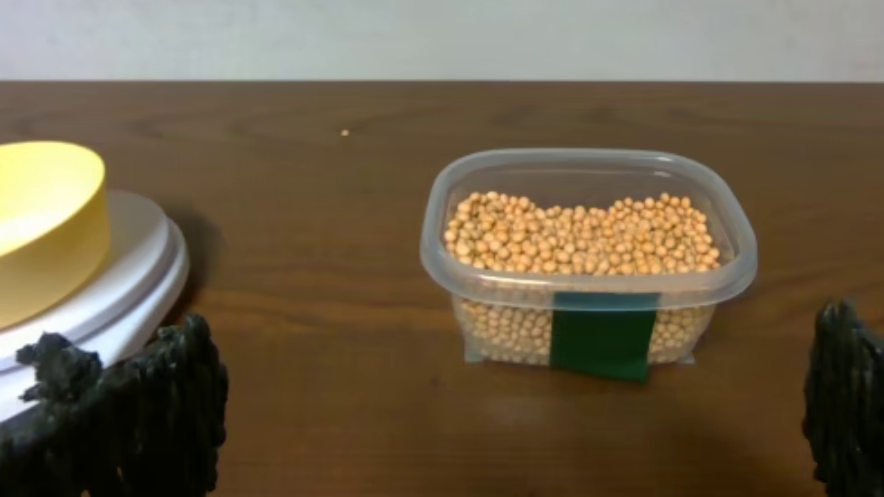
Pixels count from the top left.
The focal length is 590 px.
Measured at the fingertips, my distance to the pale yellow bowl at pixel (6, 223) is 36 centimetres.
Depth-wise, along the approach, the white scale at pixel (112, 290) lies in front of the fingers by 16 centimetres.
In the left-right direction, the white scale at pixel (112, 290) is displaced from the claw by 19 centimetres to the left.
The green label at pixel (601, 338) lies roughly 19 centimetres from the fingertips.
